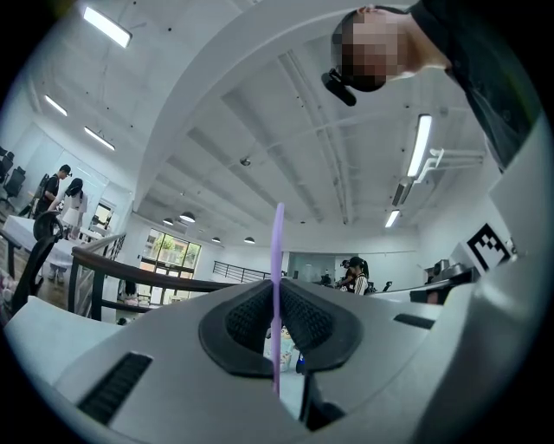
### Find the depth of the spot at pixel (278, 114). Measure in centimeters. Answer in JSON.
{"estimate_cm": 194.1}

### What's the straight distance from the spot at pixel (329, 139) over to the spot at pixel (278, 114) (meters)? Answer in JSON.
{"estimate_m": 1.007}

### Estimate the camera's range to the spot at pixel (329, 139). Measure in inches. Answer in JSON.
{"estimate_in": 79.1}

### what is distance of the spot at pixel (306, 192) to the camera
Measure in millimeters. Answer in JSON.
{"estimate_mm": 4039}

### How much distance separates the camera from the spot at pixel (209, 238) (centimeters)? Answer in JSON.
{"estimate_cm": 712.4}

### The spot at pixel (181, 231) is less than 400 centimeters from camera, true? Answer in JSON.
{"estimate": false}

